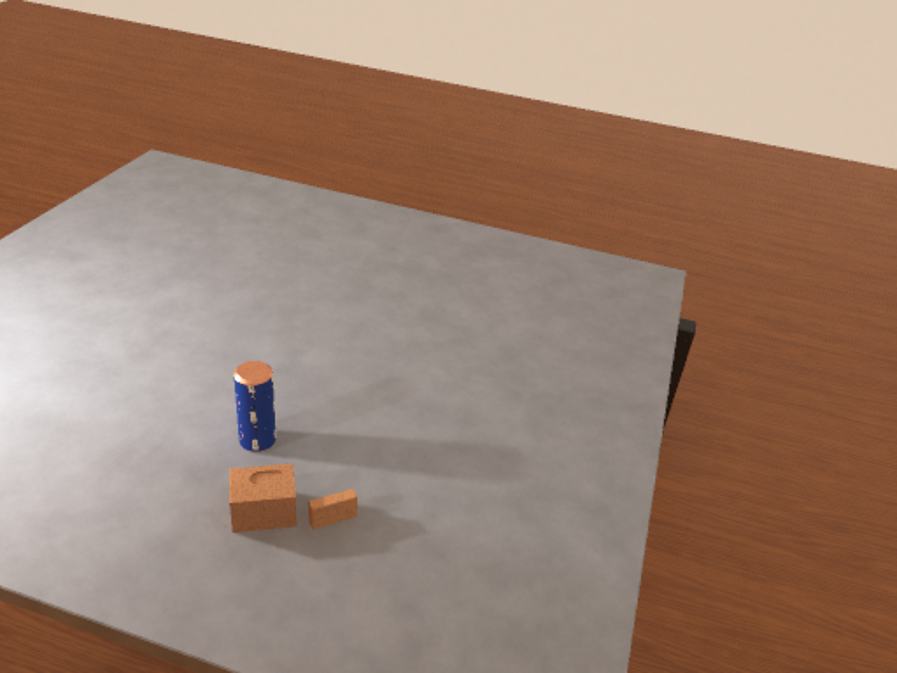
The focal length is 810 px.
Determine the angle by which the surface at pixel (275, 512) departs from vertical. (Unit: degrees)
Roughly 0°
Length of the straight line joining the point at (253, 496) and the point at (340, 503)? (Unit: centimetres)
Roughly 11.4 cm
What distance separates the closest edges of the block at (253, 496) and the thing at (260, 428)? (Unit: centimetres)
Roughly 8.2 cm
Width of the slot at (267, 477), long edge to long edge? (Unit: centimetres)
Roughly 2.5 cm
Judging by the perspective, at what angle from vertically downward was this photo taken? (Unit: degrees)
Roughly 54°
